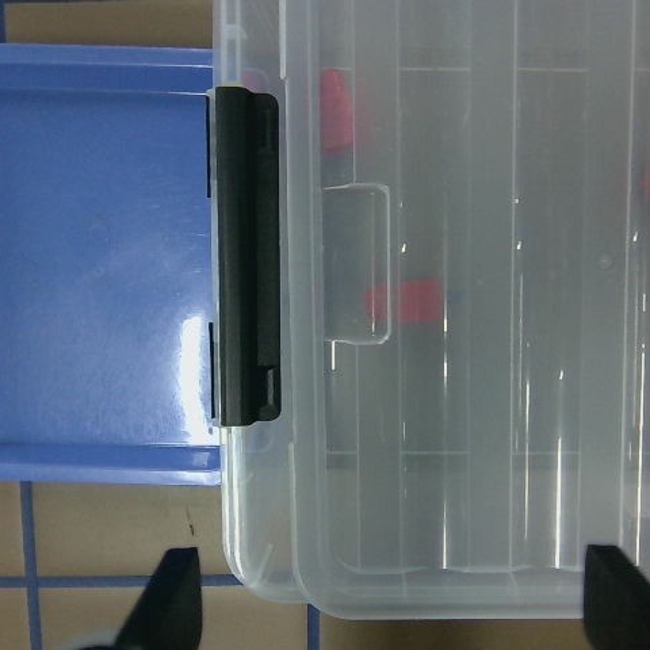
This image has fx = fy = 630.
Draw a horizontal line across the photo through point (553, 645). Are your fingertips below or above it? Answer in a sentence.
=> The fingertips appear above point (553, 645) in the photo.
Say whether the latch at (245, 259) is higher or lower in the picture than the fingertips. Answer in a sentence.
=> The latch at (245, 259) is higher in the picture.
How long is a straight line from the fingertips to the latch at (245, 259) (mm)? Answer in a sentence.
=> The distance separating the latch at (245, 259) from the fingertips is 207 mm.
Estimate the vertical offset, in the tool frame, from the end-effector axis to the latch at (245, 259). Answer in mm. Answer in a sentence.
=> The up/down offset of the latch at (245, 259) from the tool axis, in the end effector's frame, is 75 mm up.
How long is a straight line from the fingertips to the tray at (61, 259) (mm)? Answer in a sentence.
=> The distance separating the tray at (61, 259) from the fingertips is 434 mm.
